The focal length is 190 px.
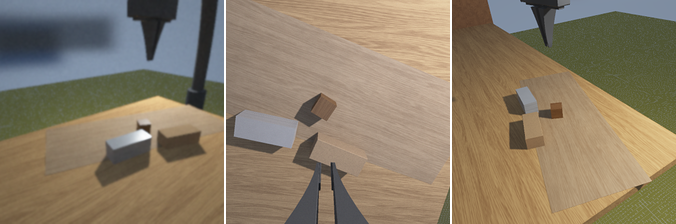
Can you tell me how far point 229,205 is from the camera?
0.424 meters

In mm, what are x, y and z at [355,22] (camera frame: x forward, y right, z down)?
(334, 29, -155)

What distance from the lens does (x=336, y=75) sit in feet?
1.170

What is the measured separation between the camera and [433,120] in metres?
0.395

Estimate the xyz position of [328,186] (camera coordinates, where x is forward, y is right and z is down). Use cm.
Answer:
(42.5, -2.2, 16.6)

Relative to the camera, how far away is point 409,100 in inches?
14.96

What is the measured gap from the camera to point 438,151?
1.364 feet

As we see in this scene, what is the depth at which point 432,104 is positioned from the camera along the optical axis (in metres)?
0.385

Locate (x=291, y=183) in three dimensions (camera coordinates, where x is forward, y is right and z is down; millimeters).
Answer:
(417, -103, 158)

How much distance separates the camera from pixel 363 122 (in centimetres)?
38.6

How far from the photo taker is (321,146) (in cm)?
35.6

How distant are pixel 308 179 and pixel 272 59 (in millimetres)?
261

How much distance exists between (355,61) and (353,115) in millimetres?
105

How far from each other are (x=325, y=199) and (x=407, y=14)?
0.408 meters

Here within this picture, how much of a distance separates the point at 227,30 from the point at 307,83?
167mm

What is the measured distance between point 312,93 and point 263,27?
14.4 centimetres

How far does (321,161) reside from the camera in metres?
0.365
